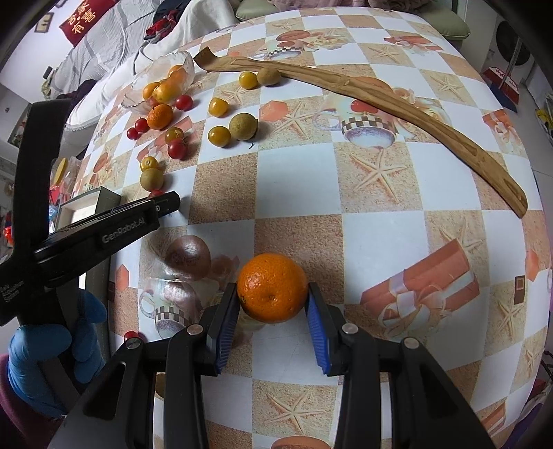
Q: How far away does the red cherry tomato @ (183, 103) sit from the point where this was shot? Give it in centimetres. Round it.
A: Around 22 centimetres.
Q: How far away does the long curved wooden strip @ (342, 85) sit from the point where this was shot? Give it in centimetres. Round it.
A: Around 16 centimetres.
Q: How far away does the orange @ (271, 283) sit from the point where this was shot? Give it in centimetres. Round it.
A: Around 10 centimetres.
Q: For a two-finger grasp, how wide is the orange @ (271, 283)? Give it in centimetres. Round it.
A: Approximately 4 centimetres.
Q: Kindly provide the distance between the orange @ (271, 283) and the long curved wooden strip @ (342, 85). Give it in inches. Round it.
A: My estimate is 8 inches.
